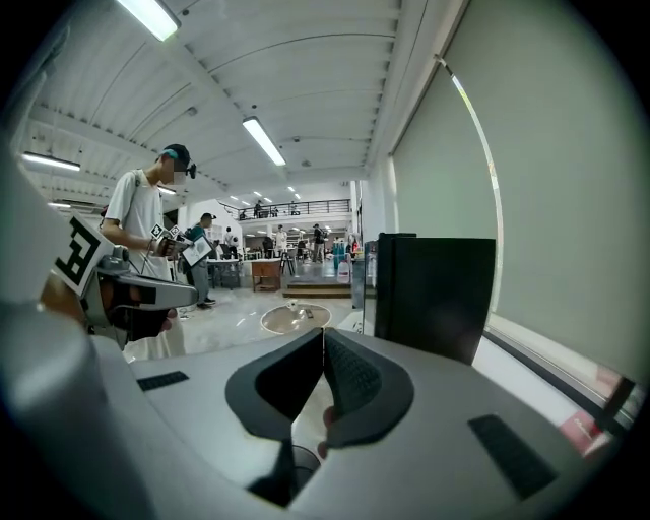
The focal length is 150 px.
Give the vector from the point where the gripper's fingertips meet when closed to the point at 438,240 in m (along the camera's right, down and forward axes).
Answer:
(0.301, -0.094, 0.242)

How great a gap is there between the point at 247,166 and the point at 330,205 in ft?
7.94

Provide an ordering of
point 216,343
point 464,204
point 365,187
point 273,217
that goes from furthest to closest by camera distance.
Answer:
point 273,217 → point 365,187 → point 216,343 → point 464,204

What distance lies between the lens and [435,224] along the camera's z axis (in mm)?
1289

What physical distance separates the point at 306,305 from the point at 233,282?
3255 mm

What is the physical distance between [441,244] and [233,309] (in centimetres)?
292.1

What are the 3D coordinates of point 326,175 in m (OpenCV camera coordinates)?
(0.023, -1.905, 3.383)

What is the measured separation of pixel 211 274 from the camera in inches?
146.79

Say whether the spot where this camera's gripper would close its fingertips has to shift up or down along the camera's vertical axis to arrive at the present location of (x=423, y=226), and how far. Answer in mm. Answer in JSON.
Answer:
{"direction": "up", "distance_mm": 375}

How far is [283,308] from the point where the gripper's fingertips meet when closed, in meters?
1.42

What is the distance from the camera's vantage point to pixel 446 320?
35.6cm

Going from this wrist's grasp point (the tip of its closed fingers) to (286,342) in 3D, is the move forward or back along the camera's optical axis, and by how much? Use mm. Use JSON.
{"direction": "back", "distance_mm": 25}

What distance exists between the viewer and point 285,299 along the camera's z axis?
2943 millimetres

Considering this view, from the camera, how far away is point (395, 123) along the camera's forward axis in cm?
151.8

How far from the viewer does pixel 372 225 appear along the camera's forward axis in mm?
3245

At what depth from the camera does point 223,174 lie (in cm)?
297.1

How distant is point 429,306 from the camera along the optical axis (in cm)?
36.2

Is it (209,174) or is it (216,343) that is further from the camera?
(209,174)

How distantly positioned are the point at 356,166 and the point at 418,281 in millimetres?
3658

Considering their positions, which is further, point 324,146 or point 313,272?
point 313,272

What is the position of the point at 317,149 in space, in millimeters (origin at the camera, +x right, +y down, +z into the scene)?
(-155, -2008, 2570)

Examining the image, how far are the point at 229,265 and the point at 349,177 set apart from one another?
12.500 feet

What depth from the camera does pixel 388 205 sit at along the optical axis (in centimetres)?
232.4

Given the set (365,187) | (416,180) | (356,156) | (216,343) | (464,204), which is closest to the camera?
(464,204)

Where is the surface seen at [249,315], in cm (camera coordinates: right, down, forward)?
(-118.6, 92.8, 216.2)

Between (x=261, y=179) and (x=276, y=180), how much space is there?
0.43 meters
